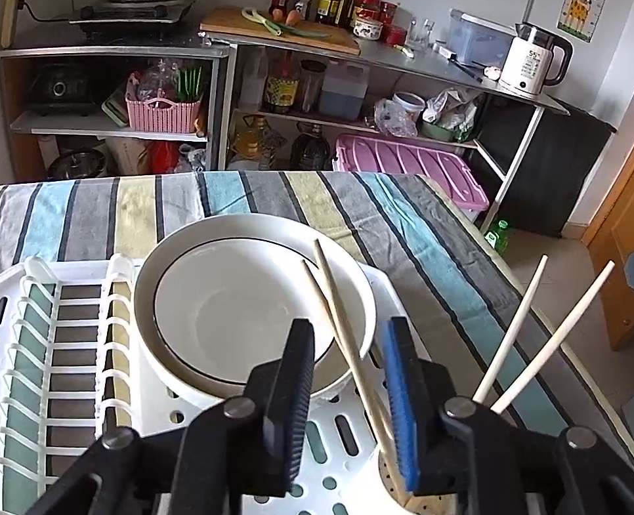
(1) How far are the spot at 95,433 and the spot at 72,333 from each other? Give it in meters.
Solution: about 0.090 meters
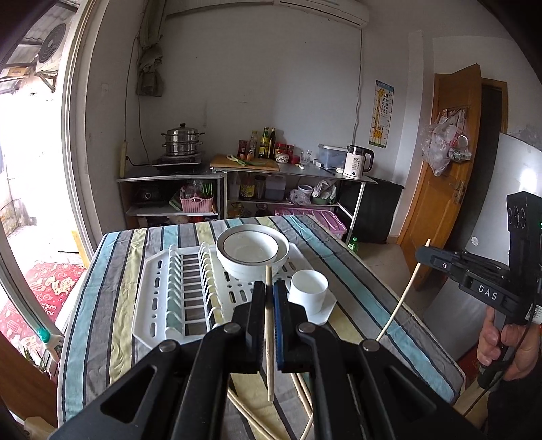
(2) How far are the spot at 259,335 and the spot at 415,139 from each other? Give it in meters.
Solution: about 2.248 meters
